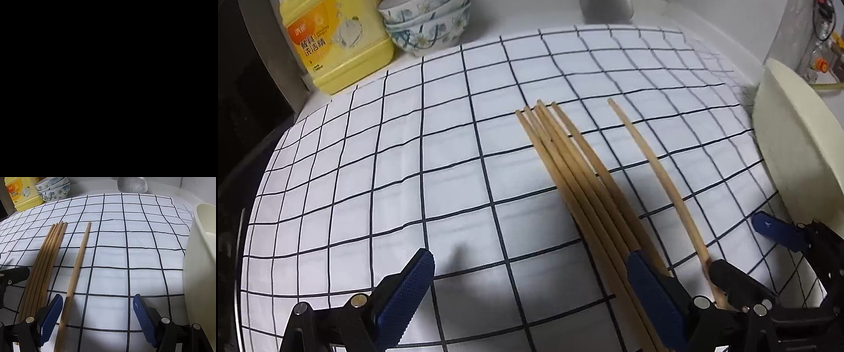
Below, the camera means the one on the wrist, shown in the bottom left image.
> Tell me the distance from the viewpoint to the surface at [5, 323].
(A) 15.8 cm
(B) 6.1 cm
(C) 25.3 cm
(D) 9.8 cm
(D)
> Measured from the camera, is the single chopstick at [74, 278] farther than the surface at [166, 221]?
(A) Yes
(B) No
(B)
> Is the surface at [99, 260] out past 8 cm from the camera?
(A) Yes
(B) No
(A)
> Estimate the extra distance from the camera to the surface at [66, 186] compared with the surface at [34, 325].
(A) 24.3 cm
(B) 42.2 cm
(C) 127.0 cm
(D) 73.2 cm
(A)
